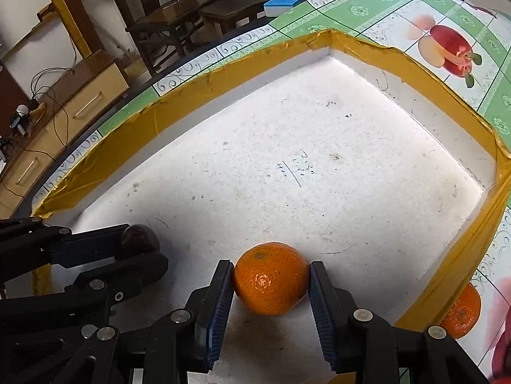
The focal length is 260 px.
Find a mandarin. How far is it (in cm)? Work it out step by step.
Location: (272, 272)
Endpoints: (233, 278), (308, 278)
Span in the image = 308 - 233 = 75 px
True span ≈ 3.3 cm
Depth = focal length × true span / span in the image = 260 × 3.3 / 75 = 11.4 cm
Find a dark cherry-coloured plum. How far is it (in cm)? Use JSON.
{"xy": [138, 239], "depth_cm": 12.9}
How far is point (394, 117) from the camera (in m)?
0.173
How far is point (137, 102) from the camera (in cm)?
17.8
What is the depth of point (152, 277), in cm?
12.7
